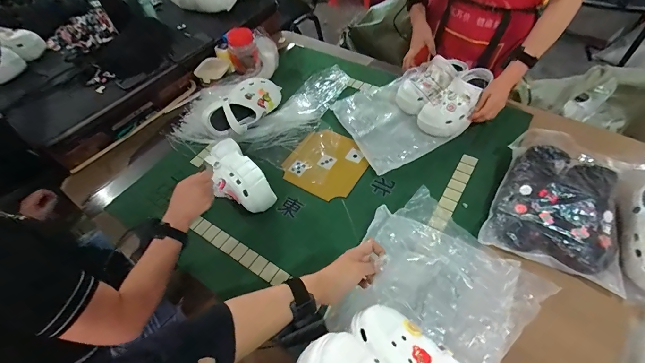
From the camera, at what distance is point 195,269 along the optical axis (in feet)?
2.280

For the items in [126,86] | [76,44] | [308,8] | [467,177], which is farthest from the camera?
[308,8]

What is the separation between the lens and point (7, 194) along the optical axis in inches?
40.29

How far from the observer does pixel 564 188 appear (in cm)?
64.7

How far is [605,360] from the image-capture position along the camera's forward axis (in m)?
0.555

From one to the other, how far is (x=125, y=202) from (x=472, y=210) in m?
0.868

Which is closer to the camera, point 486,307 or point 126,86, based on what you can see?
point 486,307

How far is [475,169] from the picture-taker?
79.1 centimetres

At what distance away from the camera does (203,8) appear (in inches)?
49.34

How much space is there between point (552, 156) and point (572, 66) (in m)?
1.677

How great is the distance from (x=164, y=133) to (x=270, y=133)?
0.308m

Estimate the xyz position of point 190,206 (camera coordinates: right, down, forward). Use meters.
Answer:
(-0.279, 0.054, 0.674)

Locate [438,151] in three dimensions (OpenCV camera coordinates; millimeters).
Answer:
(298, -78, 818)

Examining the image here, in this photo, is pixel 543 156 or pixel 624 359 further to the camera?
pixel 543 156

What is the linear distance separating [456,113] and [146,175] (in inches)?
32.97

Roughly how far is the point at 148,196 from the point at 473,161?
2.826 feet

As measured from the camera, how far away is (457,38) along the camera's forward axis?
3.018 feet

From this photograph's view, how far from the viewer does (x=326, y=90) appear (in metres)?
1.022

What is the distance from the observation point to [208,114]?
34.01 inches

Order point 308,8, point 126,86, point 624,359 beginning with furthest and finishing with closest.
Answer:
1. point 308,8
2. point 126,86
3. point 624,359

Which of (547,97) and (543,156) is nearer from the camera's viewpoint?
(543,156)

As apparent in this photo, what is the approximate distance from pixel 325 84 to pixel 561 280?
2.633 feet

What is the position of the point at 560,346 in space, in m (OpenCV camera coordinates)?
(0.445, 0.307, 0.594)
